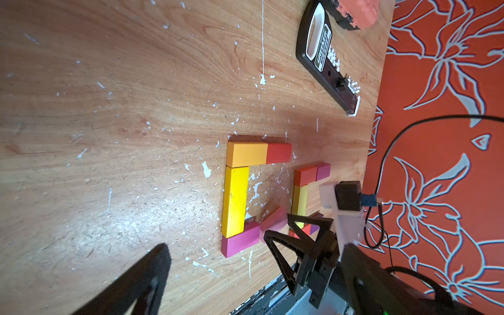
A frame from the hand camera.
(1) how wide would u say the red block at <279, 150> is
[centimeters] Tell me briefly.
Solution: A grasp on the red block at <279, 150> requires a jaw opening of about 3cm.
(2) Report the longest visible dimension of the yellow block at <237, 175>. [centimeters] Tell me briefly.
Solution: In the real world, the longest dimension of the yellow block at <237, 175> is about 9cm.
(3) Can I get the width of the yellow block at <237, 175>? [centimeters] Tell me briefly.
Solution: The true width of the yellow block at <237, 175> is 3cm.
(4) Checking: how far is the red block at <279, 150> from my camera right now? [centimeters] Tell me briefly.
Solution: The z-distance from the camera to the red block at <279, 150> is 28cm.
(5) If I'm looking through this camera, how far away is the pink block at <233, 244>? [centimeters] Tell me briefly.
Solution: From the viewpoint of this photo, the pink block at <233, 244> is 25cm away.
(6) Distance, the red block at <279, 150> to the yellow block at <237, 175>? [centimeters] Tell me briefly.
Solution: As the crow flies, the red block at <279, 150> to the yellow block at <237, 175> is 8cm.
